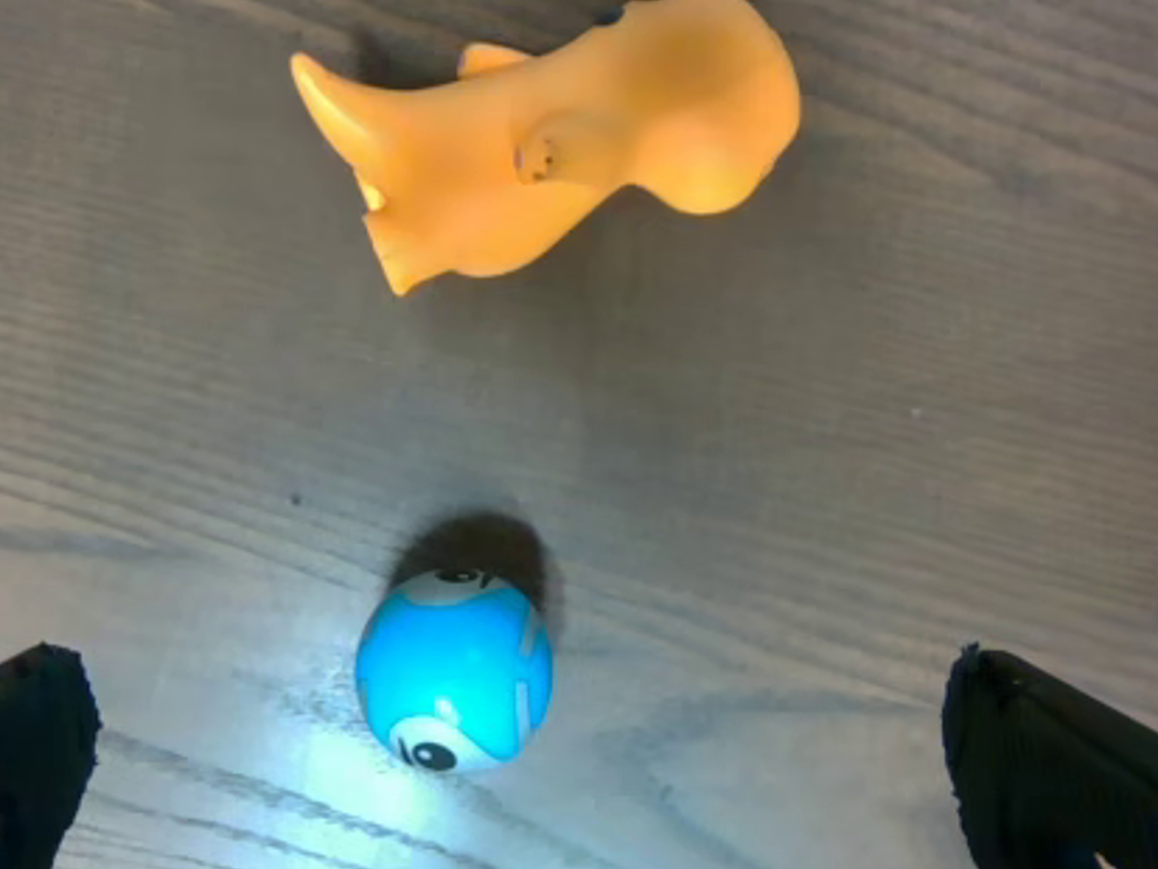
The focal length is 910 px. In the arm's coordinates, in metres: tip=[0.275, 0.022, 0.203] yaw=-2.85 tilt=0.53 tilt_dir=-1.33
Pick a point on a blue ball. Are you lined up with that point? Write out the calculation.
Blue ball: at (455, 646)
Where the gripper would land: (485, 525)
Gap right in the image ≈ -0.008 m
Gap up in the image ≈ -0.028 m
Image right, in the arm's axes = (cos(yaw), sin(yaw)) = (cos(-2.85), sin(-2.85)) = (-0.958, -0.287)
Image up, in the arm's axes = (-sin(yaw), cos(yaw)) = (0.287, -0.958)
Move = gap right · image right + gap up · image up = -0.008 · (-0.958, -0.287) + (-0.028) · (0.287, -0.958) = (0.000, 0.029) m
Target = tip + move = (0.275, 0.022) + (0.000, 0.029) = (0.275, 0.051) m
Length of the move = √(0.000² + 0.029²) = 0.029 m
Lined up (within 0.02 m)? 0.029 ≥ 0.02, so no
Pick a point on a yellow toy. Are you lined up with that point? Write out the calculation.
Yellow toy: at (654, 107)
Where the gripper would land: (485, 525)
Gap right in the image ≈ 0.045 m
Gap up in the image ≈ 0.123 m
Image right, in the arm's axes = (cos(yaw), sin(yaw)) = (cos(-2.85), sin(-2.85)) = (-0.958, -0.287)
Image up, in the arm's axes = (-sin(yaw), cos(yaw)) = (0.287, -0.958)
Move = gap right · image right + gap up · image up = 0.045 · (-0.958, -0.287) + 0.123 · (0.287, -0.958) = (-0.008, -0.131) m
Target = tip + move = (0.275, 0.022) + (-0.008, -0.131) = (0.267, -0.109) m
Length of the move = √((-0.008)² + (-0.131)²) = 0.131 m
Lined up (within 0.02 m)? 0.131 ≥ 0.02, so no
